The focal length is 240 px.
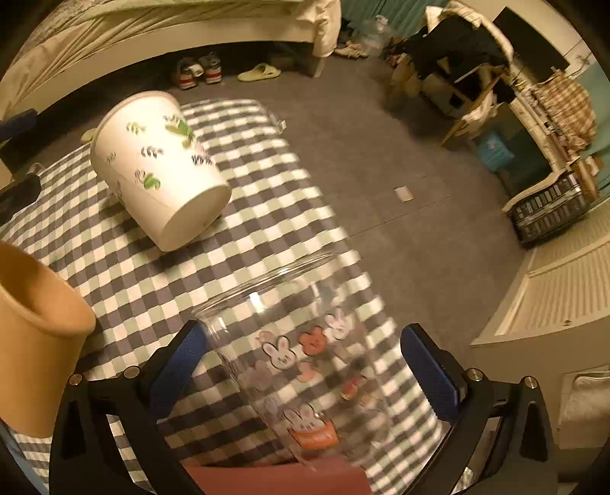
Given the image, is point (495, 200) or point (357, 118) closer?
point (357, 118)

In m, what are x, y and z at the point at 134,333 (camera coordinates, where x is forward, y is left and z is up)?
(0.109, 0.103, -0.047)

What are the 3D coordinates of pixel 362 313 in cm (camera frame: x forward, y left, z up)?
(15.0, -3.8, -3.9)

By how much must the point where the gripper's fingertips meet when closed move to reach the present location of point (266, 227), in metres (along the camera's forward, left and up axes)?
(0.026, 0.027, 0.055)

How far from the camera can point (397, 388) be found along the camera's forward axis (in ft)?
0.454

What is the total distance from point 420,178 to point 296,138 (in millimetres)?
648

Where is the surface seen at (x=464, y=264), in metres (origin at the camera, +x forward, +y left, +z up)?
(0.958, -0.776, -0.042)

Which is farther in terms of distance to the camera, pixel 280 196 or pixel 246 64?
pixel 246 64

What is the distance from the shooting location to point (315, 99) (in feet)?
3.409

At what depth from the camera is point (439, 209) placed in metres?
1.018

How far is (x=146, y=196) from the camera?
0.090 m

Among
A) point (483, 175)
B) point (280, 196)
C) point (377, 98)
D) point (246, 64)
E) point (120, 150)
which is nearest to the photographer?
point (120, 150)

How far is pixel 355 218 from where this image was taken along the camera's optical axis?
857 mm

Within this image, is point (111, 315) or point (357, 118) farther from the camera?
point (357, 118)

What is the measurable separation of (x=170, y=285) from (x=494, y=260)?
1527 millimetres

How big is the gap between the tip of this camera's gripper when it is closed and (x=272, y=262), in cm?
4.3

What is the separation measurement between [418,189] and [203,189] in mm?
1136

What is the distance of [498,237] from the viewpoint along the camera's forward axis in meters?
1.157

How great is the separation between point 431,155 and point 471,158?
1.950 ft

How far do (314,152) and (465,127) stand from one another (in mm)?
1082

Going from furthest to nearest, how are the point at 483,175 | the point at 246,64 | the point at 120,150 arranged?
the point at 483,175
the point at 246,64
the point at 120,150

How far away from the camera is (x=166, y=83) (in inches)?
32.16

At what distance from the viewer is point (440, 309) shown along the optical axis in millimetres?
842

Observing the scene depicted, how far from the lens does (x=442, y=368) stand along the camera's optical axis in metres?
0.069

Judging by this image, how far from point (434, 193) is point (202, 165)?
3.994 ft

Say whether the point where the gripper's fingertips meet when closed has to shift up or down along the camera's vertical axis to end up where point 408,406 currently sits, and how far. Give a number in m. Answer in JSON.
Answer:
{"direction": "down", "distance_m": 0.075}

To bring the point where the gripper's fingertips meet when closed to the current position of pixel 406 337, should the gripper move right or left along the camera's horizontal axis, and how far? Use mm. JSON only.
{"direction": "right", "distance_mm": 47}
